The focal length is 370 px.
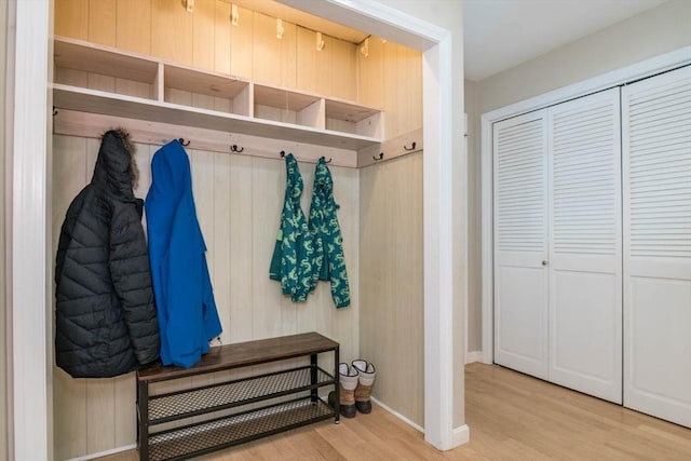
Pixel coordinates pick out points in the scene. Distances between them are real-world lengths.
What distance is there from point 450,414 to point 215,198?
70.0 inches

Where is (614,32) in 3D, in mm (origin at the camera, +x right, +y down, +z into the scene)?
(1806, -1324, 2477)

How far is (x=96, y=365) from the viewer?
5.39 feet

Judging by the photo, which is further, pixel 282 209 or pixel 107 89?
pixel 282 209

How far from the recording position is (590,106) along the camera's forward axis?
2.62 metres

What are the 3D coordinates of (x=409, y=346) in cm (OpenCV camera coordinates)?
(39, 70, 223)

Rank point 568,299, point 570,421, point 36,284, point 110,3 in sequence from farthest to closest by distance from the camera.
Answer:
point 568,299 → point 570,421 → point 110,3 → point 36,284

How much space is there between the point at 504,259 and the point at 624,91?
4.82 ft

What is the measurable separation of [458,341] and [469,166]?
1864 mm

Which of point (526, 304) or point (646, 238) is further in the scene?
point (526, 304)

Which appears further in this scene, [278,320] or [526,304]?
[526,304]

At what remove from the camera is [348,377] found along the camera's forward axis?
2.31 m

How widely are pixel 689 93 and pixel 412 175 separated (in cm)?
168

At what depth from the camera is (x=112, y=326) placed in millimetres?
1686

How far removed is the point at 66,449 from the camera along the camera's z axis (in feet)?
5.91

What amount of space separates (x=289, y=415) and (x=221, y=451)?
0.44m

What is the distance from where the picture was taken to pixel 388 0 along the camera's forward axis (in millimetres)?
1753

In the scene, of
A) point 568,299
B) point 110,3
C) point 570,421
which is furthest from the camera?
point 568,299

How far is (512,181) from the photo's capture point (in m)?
3.14

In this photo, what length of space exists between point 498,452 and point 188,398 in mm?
1705

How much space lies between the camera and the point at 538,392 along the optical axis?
2.69 metres

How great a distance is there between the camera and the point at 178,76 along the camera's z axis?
6.28 feet

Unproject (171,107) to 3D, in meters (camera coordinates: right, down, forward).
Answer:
(-0.85, -0.60, 1.79)
